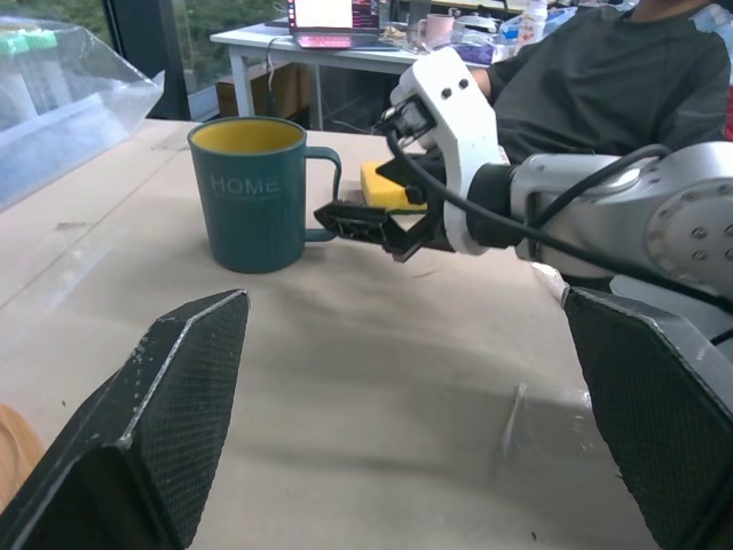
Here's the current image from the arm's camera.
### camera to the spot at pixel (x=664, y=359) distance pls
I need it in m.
Around 0.067 metres

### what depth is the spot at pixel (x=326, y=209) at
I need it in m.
Around 0.329 metres

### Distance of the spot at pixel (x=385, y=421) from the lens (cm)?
Around 23.0 centimetres

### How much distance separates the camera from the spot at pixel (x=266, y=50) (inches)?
Around 52.4 inches

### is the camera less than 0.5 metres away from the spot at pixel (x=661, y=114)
No

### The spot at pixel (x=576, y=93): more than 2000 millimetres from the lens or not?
No

